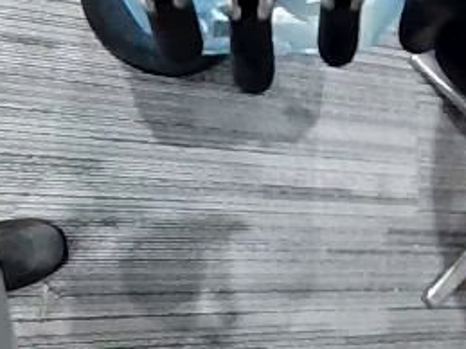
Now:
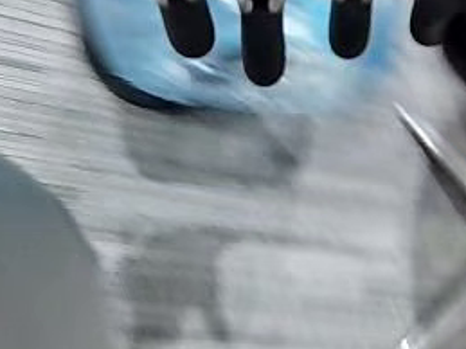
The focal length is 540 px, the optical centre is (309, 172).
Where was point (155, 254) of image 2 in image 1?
[176, 216]
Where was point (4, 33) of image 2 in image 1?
[9, 9]
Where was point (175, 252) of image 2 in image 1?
[201, 211]
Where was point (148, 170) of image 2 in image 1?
[163, 135]
